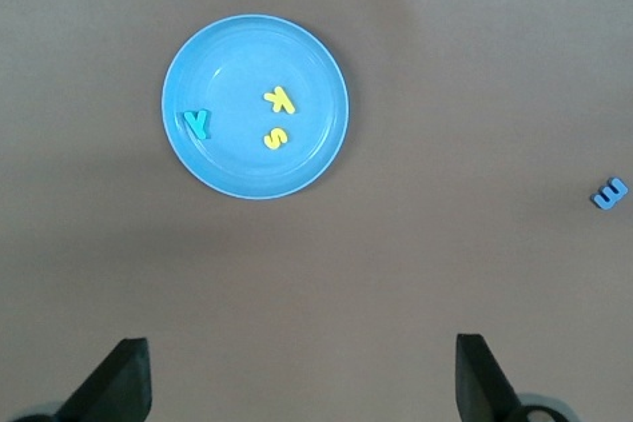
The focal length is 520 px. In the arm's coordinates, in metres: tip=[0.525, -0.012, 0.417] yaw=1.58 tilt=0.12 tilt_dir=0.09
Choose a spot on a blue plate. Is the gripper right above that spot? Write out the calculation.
Blue plate: at (222, 123)
Spot straight below the gripper: (325, 130)
Offset right in the image ≈ -0.113 m
Offset up in the image ≈ 0.009 m
Image right, in the arm's axes = (cos(yaw), sin(yaw)) = (cos(1.58), sin(1.58)) = (-0.009, 1.000)
Image up, in the arm's axes = (-sin(yaw), cos(yaw)) = (-1.000, -0.009)
Move = offset right × image right + offset up × image up = -0.113 × (-0.009, 1.000) + 0.009 × (-1.000, -0.009) = (-0.008, -0.113) m
New position = tip + move = (0.525, -0.012) + (-0.008, -0.113) = (0.517, -0.125) m
Distance to move = √((-0.008)² + (-0.113)²) = 0.113 m
Lined up (within 0.02 m)? 0.113 ≥ 0.02, so no
